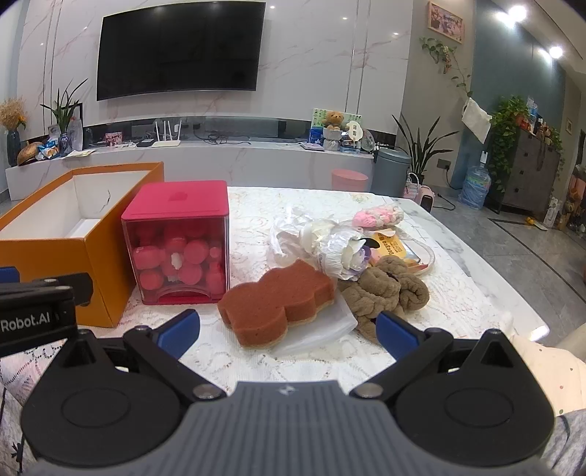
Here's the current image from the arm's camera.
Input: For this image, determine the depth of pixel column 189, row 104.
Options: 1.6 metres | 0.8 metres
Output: 1.6 metres
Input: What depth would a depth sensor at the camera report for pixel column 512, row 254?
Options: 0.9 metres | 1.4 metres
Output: 1.4 metres
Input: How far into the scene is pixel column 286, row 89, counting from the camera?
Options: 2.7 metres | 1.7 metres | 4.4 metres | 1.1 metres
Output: 1.7 metres
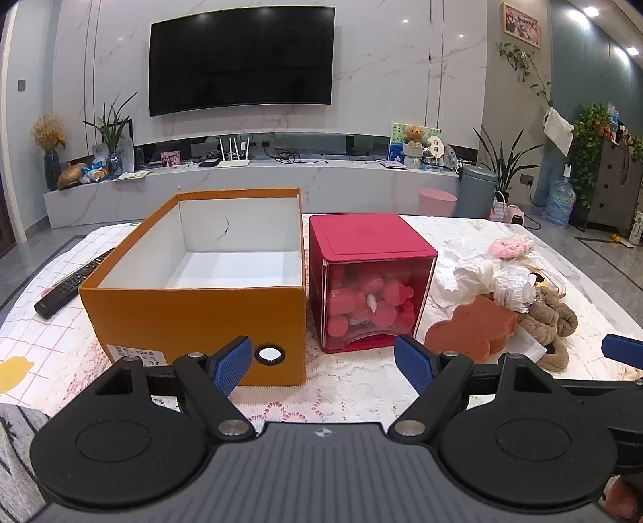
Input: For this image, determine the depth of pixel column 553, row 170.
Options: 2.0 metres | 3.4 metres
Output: 2.0 metres
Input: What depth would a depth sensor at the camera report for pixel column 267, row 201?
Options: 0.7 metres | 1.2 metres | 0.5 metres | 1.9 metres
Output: 0.5 metres
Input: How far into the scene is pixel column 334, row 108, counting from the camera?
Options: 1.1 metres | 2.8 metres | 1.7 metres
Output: 1.7 metres
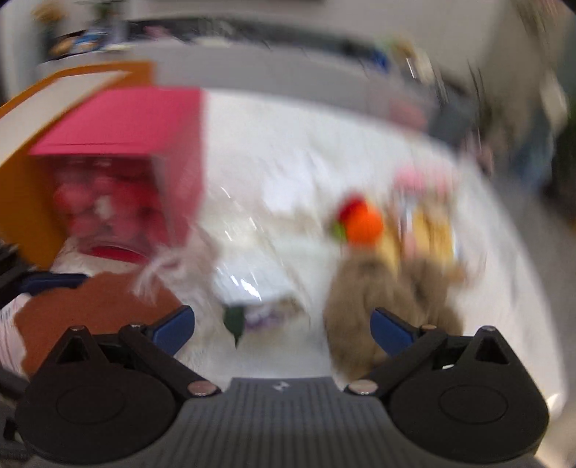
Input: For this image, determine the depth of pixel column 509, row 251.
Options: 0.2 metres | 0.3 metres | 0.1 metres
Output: 0.3 metres
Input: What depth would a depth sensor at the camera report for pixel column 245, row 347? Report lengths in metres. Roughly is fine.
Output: 0.2 metres
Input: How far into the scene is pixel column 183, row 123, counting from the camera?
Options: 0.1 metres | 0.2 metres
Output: 0.2 metres
